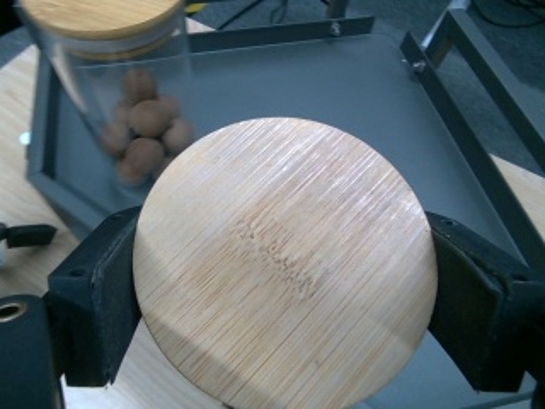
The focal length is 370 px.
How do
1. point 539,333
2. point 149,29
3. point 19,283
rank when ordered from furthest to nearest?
point 19,283
point 149,29
point 539,333

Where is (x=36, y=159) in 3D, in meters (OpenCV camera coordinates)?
(-0.149, -0.029, 0.222)

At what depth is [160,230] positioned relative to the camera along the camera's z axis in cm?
7.8

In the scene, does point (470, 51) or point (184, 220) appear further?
point (470, 51)

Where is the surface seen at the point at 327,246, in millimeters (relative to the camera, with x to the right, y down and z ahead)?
(12, 9, 79)

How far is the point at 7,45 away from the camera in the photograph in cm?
139.1

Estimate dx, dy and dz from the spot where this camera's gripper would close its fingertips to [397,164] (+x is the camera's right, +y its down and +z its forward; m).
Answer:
(0.089, -0.035, 0.159)

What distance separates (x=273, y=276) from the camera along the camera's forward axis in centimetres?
7.7

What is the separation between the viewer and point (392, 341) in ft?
0.254

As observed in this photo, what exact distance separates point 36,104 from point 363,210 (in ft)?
0.839

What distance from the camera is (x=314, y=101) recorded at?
0.971 feet

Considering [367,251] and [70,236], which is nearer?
[367,251]

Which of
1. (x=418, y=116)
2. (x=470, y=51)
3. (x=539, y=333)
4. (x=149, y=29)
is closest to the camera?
(x=539, y=333)

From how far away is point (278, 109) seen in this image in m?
0.290

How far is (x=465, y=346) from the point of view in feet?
0.246

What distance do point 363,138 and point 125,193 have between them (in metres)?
0.175

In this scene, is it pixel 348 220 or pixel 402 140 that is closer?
pixel 348 220

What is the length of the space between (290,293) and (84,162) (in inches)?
8.78

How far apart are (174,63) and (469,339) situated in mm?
153

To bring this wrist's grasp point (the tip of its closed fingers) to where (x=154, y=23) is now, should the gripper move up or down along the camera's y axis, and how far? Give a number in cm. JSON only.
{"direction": "up", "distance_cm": 7.6}

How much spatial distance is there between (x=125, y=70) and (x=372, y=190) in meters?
0.121

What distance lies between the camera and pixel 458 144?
0.927 ft

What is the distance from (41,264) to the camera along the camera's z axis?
1.114ft

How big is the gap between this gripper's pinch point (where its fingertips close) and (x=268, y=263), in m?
0.036

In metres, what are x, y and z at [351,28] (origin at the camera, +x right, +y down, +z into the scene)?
(0.069, -0.155, 0.329)

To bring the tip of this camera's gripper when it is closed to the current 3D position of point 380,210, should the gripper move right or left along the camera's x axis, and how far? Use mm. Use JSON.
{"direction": "right", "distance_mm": 23}

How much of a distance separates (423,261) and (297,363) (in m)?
0.034
